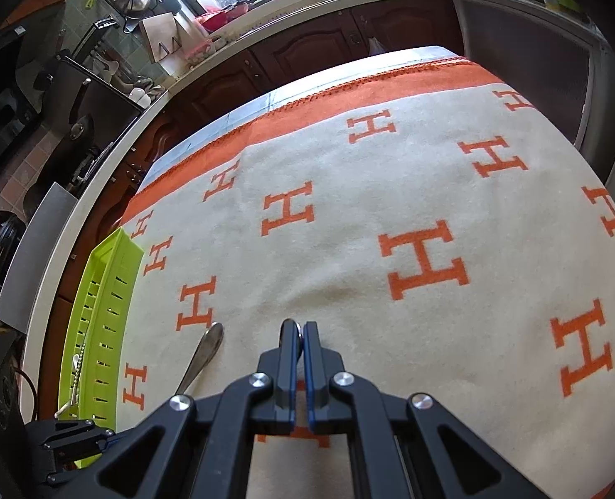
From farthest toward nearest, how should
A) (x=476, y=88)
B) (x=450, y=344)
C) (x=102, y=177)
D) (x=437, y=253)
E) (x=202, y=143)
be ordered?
(x=102, y=177), (x=202, y=143), (x=476, y=88), (x=437, y=253), (x=450, y=344)

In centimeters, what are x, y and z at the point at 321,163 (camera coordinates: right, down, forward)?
(1.2, -7.7, 21.9)

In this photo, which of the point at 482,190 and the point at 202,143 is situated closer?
the point at 482,190

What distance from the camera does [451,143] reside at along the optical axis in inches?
6.72

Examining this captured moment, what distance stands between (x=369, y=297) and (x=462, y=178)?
10.9 centimetres

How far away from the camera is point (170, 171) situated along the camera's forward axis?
0.39 metres

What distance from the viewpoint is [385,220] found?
16.1cm

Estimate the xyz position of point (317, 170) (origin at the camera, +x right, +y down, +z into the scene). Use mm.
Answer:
(9, -70, 216)

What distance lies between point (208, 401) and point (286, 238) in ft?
0.44

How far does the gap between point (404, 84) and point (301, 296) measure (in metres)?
0.28

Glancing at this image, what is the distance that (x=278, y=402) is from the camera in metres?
0.07

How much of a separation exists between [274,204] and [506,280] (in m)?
0.18

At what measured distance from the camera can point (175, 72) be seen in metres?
0.84

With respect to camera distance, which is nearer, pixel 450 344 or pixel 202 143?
pixel 450 344

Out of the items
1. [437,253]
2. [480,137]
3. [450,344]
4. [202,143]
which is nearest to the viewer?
[450,344]

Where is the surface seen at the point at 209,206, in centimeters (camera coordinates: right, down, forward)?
(-10.7, -4.8, 26.1)

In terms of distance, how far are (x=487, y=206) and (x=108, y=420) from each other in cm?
38.5

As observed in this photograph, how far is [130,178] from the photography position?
1.852 feet

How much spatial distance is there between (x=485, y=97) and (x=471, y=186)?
14.5 cm

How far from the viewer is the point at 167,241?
0.27m

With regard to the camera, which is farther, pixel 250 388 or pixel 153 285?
pixel 153 285

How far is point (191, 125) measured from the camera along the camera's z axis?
2.799ft

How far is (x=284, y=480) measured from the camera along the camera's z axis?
9.7 cm
